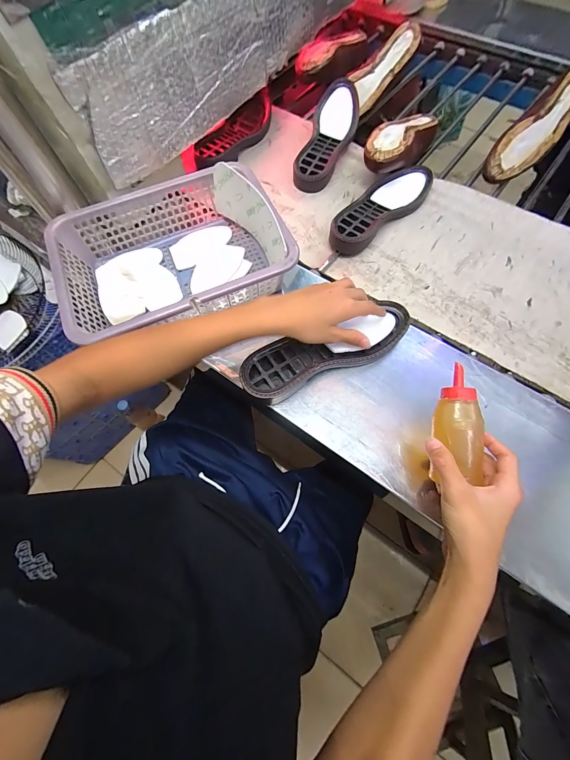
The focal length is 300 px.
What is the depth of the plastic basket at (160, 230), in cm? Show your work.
Endpoints: (54, 289), (281, 218)
Actual span ≈ 36.9 cm
Span in pixels = √((281 − 54)² + (289 − 218)²) = 238 px
Depth = focal length × actual span ÷ span in pixels = 300 × 36.9 ÷ 238 = 46.5 cm
